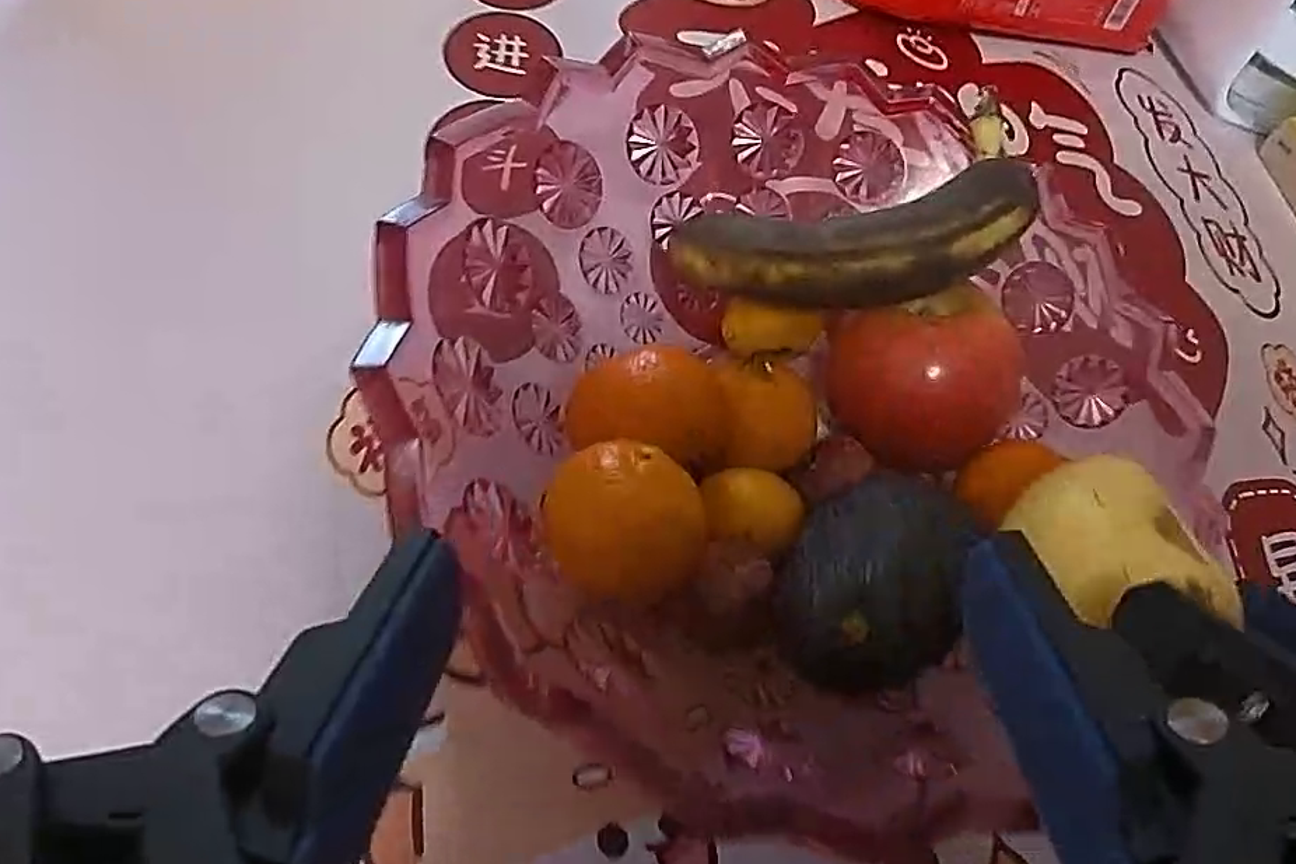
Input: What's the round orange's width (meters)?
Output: 0.039
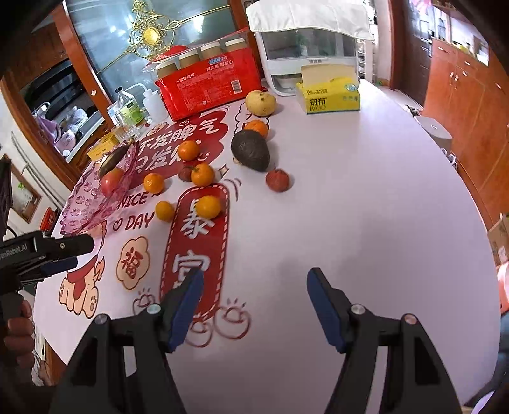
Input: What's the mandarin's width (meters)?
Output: 0.036
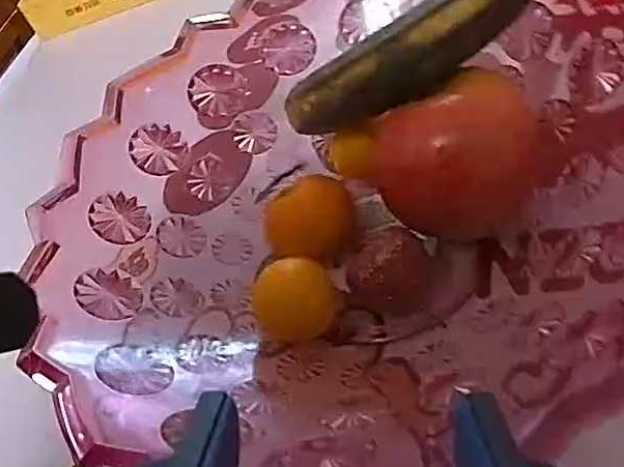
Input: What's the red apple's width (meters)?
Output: 0.067
